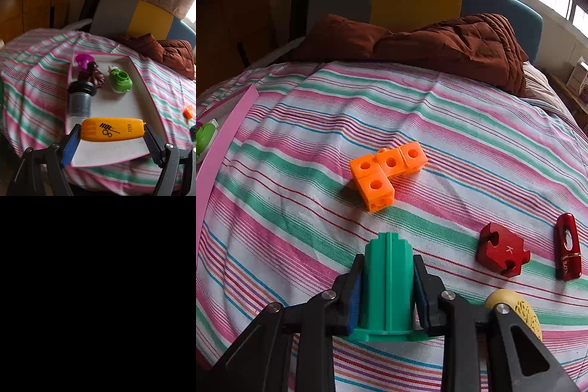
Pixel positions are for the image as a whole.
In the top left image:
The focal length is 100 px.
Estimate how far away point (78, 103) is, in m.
0.163
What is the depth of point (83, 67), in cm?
23.8
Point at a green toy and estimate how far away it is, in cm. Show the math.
Pixel: (121, 81)
Edges: (110, 84), (129, 77)
Span in the image = sqrt((129 - 110)^2 + (84 - 77)^2) = 20 px
Physical span ≈ 4.8 cm
Distance = focal length * physical span / span in the image = 100 * 4.8 / 20 = 24.0 cm
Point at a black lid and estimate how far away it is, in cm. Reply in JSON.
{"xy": [82, 88], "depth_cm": 17.3}
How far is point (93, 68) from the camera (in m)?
0.193
